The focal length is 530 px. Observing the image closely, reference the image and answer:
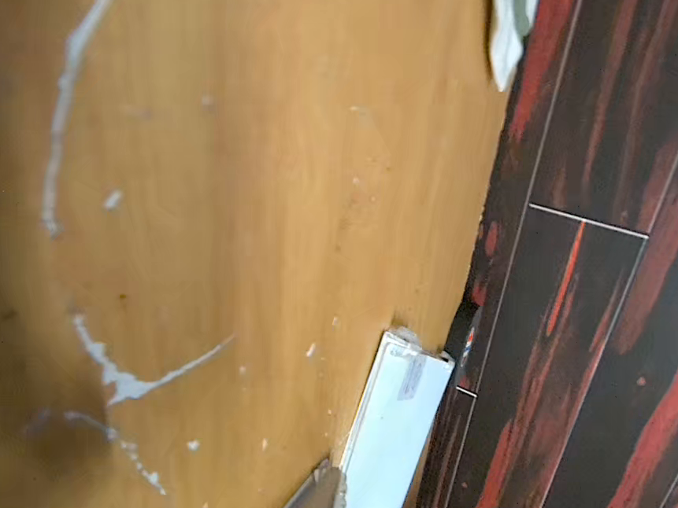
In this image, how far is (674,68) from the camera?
17.00 inches

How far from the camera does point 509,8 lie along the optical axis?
0.326m

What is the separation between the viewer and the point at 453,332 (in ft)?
1.703

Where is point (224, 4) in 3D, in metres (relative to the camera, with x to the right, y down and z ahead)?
(-0.023, -0.046, 0.113)

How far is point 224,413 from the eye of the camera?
150mm

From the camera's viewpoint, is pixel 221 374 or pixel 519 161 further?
pixel 519 161

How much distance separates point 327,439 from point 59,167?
19.3 cm

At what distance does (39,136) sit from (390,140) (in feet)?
0.526

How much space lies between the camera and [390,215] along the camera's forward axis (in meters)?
0.251

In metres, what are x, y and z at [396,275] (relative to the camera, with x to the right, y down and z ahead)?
(0.032, 0.013, 0.290)

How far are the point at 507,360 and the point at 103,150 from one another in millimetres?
543

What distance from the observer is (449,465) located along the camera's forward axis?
0.655 meters

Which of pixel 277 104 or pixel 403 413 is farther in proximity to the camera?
pixel 403 413

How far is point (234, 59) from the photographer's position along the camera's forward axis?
120 mm

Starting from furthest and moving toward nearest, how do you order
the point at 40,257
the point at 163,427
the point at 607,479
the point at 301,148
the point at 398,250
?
the point at 607,479 → the point at 398,250 → the point at 301,148 → the point at 163,427 → the point at 40,257

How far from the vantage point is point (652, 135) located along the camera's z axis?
17.74 inches

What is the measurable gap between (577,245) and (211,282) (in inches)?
17.81

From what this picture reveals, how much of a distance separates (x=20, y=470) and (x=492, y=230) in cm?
49.9

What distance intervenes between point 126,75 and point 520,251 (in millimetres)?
488

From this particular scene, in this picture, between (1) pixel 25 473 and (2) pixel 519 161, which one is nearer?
(1) pixel 25 473

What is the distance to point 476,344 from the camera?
1.916ft

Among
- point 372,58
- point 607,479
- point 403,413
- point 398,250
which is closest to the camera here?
point 372,58

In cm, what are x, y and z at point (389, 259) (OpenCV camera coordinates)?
(2.6, 0.4, 26.9)
